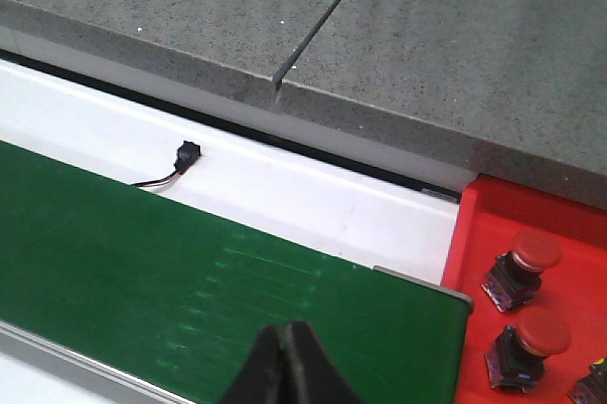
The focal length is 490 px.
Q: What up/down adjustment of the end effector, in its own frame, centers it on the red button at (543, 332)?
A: down 120 mm
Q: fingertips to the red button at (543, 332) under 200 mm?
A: no
